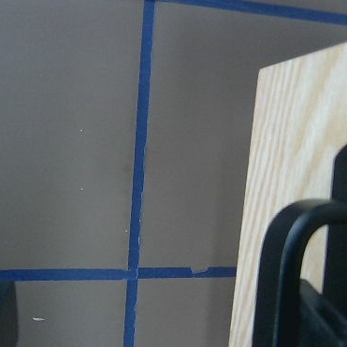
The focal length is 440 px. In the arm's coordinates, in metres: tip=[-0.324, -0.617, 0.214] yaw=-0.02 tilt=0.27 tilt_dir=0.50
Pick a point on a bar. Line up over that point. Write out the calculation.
Bar: at (273, 309)
Going straight down, the gripper lands at: (77, 215)
Offset right in the picture ≈ 0.031 m
Offset up in the picture ≈ 0.003 m
Picture right, in the arm's axes = (cos(yaw), sin(yaw)) = (cos(-0.02), sin(-0.02)) = (1.000, -0.020)
Picture up, in the arm's axes = (-sin(yaw), cos(yaw)) = (0.020, 1.000)
Move = offset right · picture right + offset up · picture up = 0.031 · (1.000, -0.020) + 0.003 · (0.020, 1.000) = (0.031, 0.002) m
Goal = tip + move = (-0.324, -0.617) + (0.031, 0.002) = (-0.293, -0.615) m
Length of the move = √(0.031² + 0.002²) = 0.031 m
Lined up already (within 0.02 m)? 0.031 ≥ 0.02, so no
